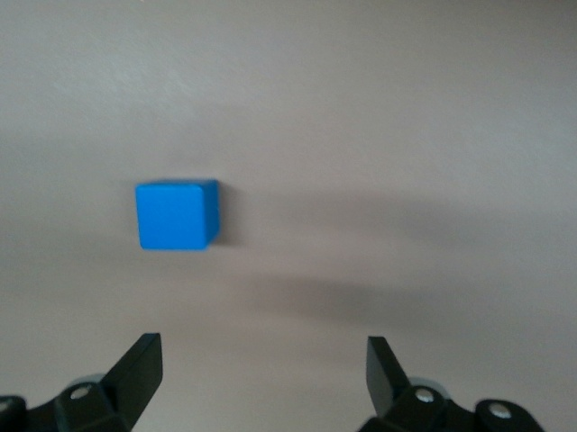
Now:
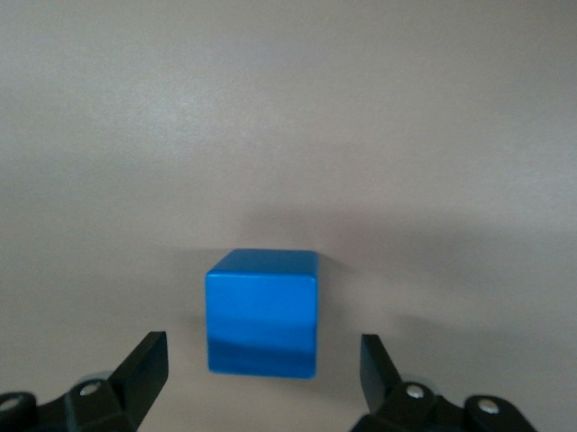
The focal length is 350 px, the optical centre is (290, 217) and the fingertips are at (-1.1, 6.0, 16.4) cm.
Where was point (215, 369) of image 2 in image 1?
[146, 247]
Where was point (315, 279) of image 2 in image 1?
[204, 189]
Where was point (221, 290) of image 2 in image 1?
[147, 199]
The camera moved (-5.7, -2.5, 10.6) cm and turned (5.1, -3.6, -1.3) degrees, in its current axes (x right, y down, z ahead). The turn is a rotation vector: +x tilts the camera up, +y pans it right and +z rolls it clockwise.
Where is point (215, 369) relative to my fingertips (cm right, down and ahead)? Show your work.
In image 1: (146, 247)
Lens distortion: small
Corrected for the turn = (146, 247) rotated by (-5.1, 3.6, 1.3) degrees = (169, 275)
Shift in y = 275 − 369 = -94 px
Pixels from centre = 275 − 217 = 58 px
Depth = (focal length × move down − pixels from centre × move ahead) / shift = (350 × (-2.5) − 58 × 10.6) / (-94) = (-875 − 614.8) / (-94) = -1489.8 / (-94) = 15.8 cm
Right of the camera = (x − centre x) × depth / focal length = (215 − 290) × 15.8 / 350 = -3.4 cm
Down from the camera = (y − centre y) × depth / focal length = (369 − 217) × 15.8 / 350 = 6.9 cm
Offset = (right, down, depth) − fingertips = (-3.4, 6.9, 15.8) − (-1.1, 6.0, 16.4) = (-2.3, 0.9, -0.6) cm
Is that point where the fingertips would close? maybe
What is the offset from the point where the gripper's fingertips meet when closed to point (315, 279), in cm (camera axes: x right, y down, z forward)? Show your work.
In image 1: (204, 189)
Lens distortion: small
Corrected for the turn = (204, 189) rotated by (-5.1, 3.6, 1.3) degrees = (228, 219)
Shift in x = 228 − 315 = -87 px
Pixels from centre = 228 − 290 = -62 px
Depth = (focal length × move right − pixels from centre × move ahead) / shift = (350 × (-5.7) − (-62) × 10.6) / (-87) = (-1995 − (-657.2)) / (-87) = -1337.8 / (-87) = 15.4 cm
Right of the camera = (x − centre x) × depth / focal length = (315 − 290) × 15.4 / 350 = 1.1 cm
Down from the camera = (y − centre y) × depth / focal length = (279 − 217) × 15.4 / 350 = 2.7 cm
Offset = (right, down, depth) − fingertips = (1.1, 2.7, 15.4) − (-1.1, 6.0, 16.4) = (2.2, -3.3, -1.0) cm
Is that point where the fingertips would close? no
